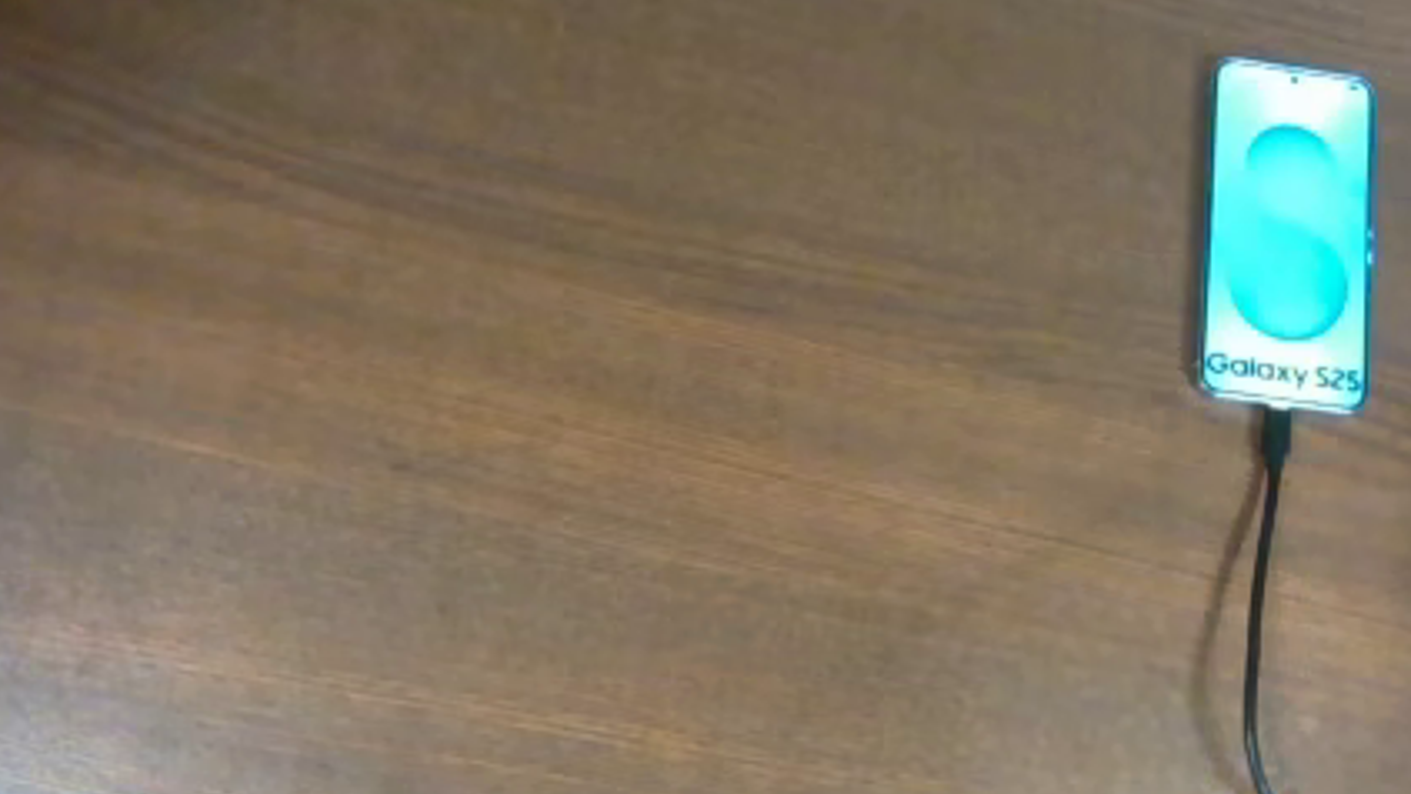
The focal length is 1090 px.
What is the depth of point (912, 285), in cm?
42.9
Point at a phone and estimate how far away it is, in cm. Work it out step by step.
Pixel: (1292, 235)
Opposite edges: (1210, 230), (1373, 240)
Size in the image = sqrt((1373 - 1210)^2 + (240 - 230)^2) = 163 px
Real size: about 7.0 cm
Depth = focal length * real size / size in the image = 1090 * 7.0 / 163 = 46.8 cm
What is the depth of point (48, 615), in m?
0.378
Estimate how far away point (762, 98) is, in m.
0.435
